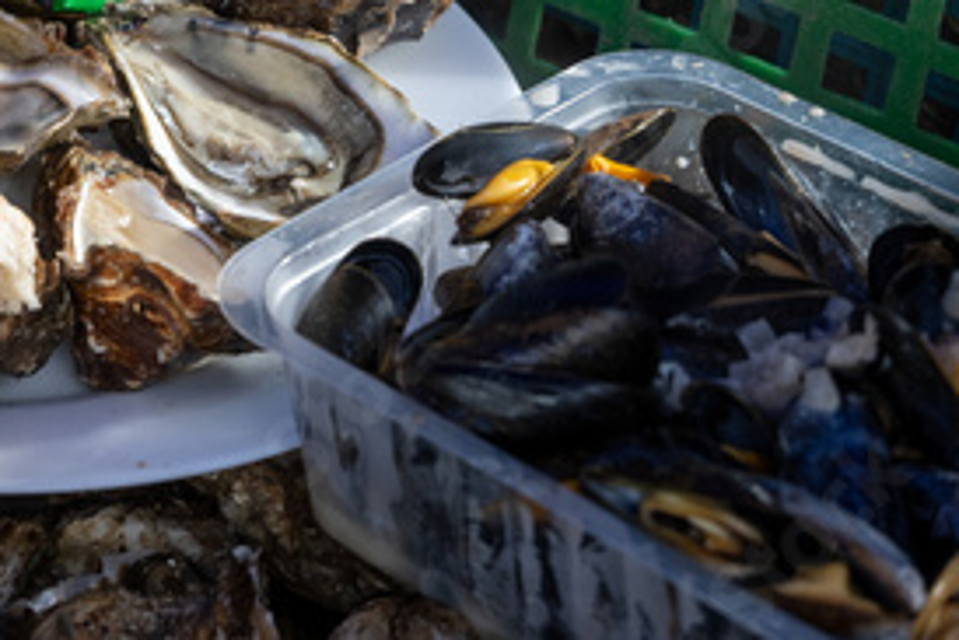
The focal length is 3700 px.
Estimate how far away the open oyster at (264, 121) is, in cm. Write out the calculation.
Opposite edges: (132, 8), (261, 236)
Actual size ≈ 5.6 cm
Size in the image = √((261 − 132)² + (236 − 8)²) = 262 px
Depth = focal length × actual size ÷ size in the image = 3700 × 5.6 ÷ 262 = 79.1 cm
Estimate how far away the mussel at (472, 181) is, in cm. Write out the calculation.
Opposite edges: (411, 185), (583, 141)
Actual size ≈ 3.5 cm
Size in the image = √((583 − 411)² + (185 − 141)²) = 178 px
Depth = focal length × actual size ÷ size in the image = 3700 × 3.5 ÷ 178 = 72.8 cm
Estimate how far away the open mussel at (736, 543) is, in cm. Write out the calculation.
Opposite edges: (593, 459), (910, 633)
Actual size ≈ 6.4 cm
Size in the image = √((910 − 593)² + (633 − 459)²) = 362 px
Depth = focal length × actual size ÷ size in the image = 3700 × 6.4 ÷ 362 = 65.4 cm
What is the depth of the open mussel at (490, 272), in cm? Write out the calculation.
Opposite edges: (432, 300), (561, 229)
Actual size ≈ 2.8 cm
Size in the image = √((561 − 432)² + (300 − 229)²) = 147 px
Depth = focal length × actual size ÷ size in the image = 3700 × 2.8 ÷ 147 = 70.5 cm
